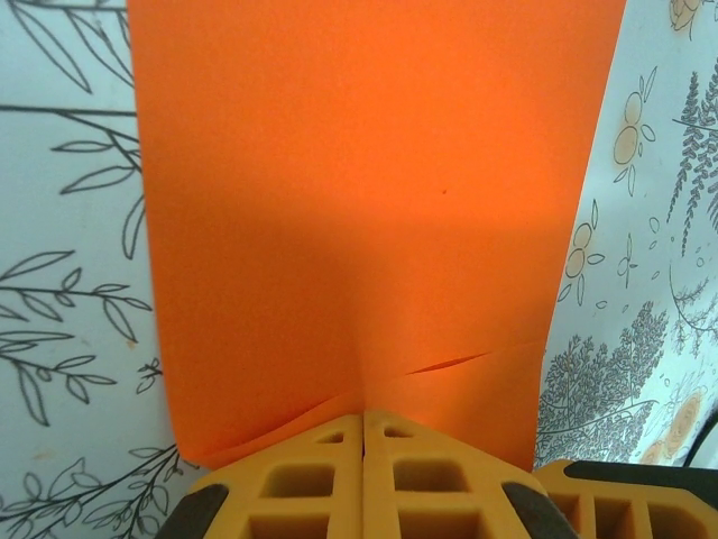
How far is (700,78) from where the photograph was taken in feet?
0.468

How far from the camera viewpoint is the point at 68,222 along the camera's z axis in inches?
2.16

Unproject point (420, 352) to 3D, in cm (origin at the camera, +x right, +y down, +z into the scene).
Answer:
(1.5, 1.8, 9.8)

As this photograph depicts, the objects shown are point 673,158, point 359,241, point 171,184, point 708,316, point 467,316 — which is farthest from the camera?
point 708,316

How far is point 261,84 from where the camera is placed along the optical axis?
0.064 m

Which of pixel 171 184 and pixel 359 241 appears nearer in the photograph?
pixel 171 184

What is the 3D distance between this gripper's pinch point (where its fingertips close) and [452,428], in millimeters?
30

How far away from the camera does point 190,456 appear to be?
0.240 feet

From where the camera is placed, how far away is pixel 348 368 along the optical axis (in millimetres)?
88

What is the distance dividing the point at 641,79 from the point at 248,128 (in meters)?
0.116

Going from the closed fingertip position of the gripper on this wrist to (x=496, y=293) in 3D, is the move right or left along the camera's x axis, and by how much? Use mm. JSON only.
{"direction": "right", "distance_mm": 33}

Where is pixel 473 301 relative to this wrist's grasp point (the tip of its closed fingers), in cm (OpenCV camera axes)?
(2.7, -2.7, 1.1)

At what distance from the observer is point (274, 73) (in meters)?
0.065

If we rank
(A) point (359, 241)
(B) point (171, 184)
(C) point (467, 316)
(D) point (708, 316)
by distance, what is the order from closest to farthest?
(B) point (171, 184) → (A) point (359, 241) → (C) point (467, 316) → (D) point (708, 316)

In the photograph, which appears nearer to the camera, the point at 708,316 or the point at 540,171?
the point at 540,171

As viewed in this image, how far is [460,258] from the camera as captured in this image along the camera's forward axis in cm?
9.8

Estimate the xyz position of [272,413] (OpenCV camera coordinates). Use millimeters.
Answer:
(-15, 26, 80)

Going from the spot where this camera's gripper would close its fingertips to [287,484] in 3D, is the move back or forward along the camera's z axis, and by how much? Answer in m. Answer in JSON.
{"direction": "back", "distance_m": 0.021}

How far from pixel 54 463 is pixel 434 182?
0.078 metres

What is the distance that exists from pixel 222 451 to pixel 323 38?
0.070 meters

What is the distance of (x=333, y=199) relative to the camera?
0.249ft

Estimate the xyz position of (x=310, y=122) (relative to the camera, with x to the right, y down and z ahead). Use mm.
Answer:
(-7, -23, 70)

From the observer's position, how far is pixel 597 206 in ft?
0.416

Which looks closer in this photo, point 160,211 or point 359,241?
point 160,211

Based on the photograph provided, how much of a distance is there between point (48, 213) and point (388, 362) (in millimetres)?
66

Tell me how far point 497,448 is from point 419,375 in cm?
4.6
